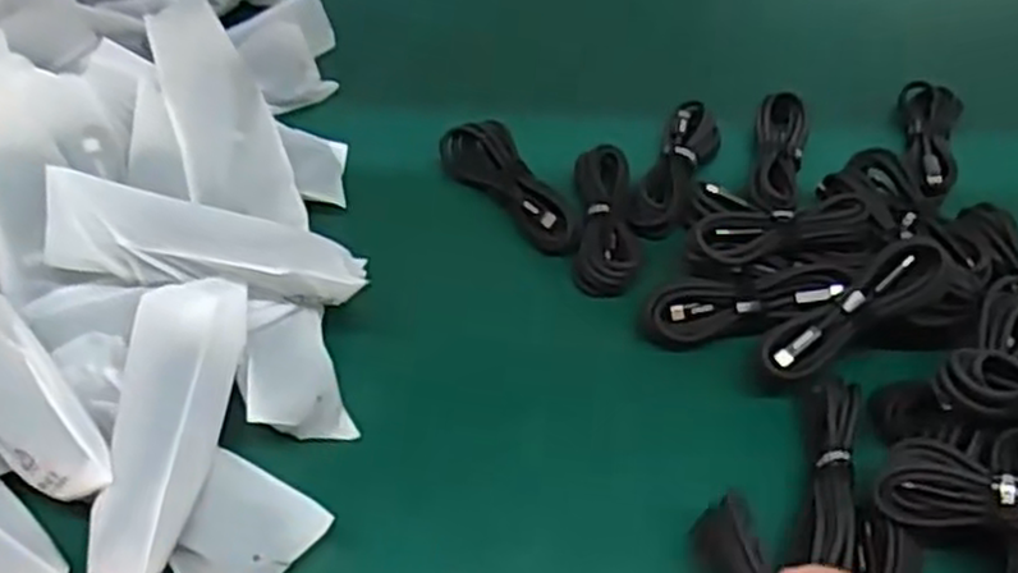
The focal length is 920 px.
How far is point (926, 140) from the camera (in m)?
0.585
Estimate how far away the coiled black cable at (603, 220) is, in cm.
53.8
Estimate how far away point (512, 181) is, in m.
0.540
